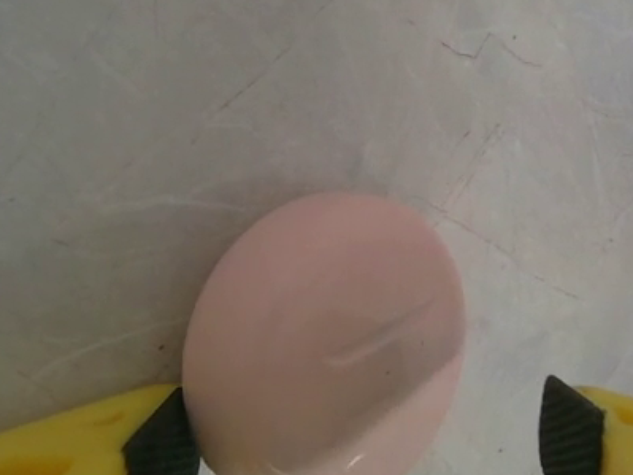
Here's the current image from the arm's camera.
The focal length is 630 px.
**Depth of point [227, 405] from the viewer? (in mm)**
Approx. 83 millimeters.

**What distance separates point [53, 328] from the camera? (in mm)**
Approx. 86 millimeters.

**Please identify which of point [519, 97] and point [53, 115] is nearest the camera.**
Point [53, 115].

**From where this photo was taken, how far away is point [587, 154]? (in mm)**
Approx. 149 millimeters.

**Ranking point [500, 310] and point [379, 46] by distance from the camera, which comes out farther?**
Point [500, 310].

